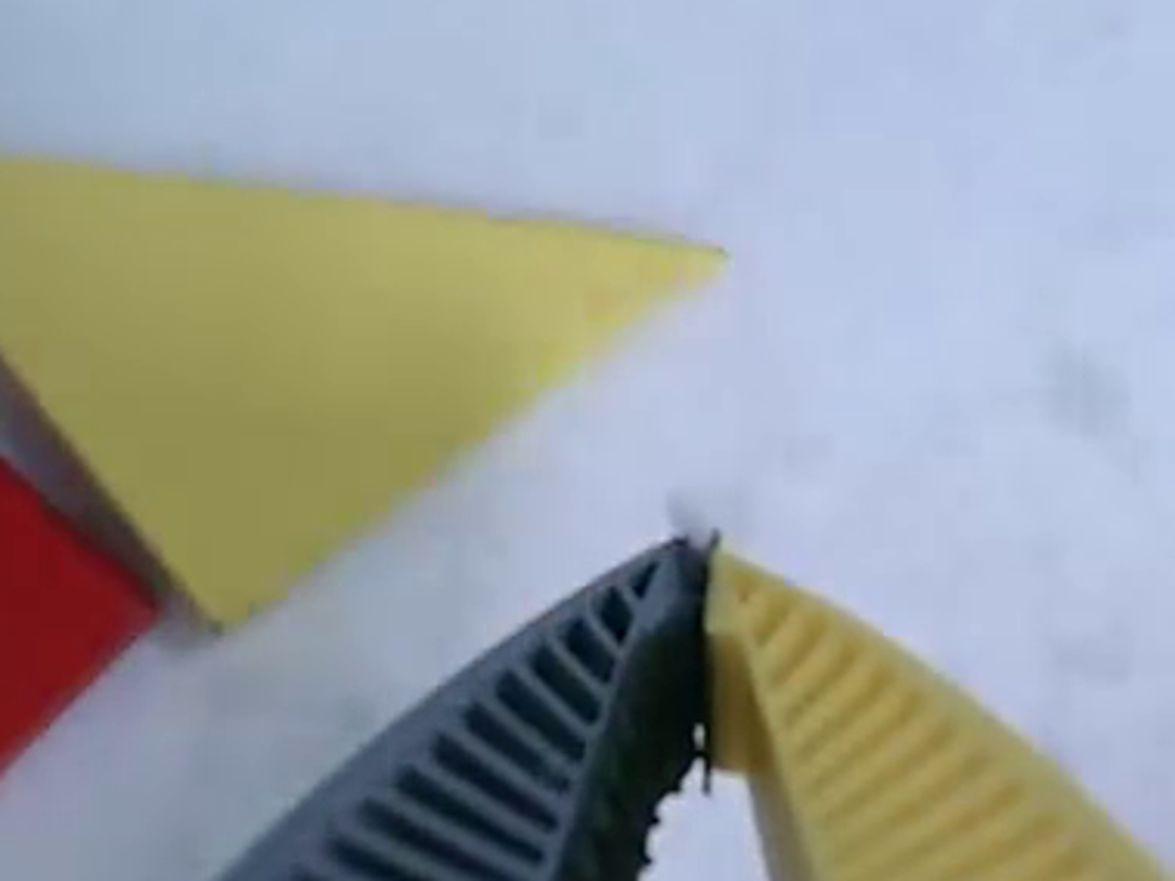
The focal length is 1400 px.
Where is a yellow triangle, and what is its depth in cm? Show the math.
Pixel: (265, 361)
Edges: (230, 619), (283, 192)
Span in pixels = sqrt((283 - 230)^2 + (619 - 192)^2) = 430 px
Real span ≈ 4.8 cm
Depth = focal length * real span / span in pixels = 1400 * 4.8 / 430 = 15.6 cm
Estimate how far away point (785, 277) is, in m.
0.176
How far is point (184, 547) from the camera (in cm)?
15.0
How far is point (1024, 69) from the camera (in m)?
0.186
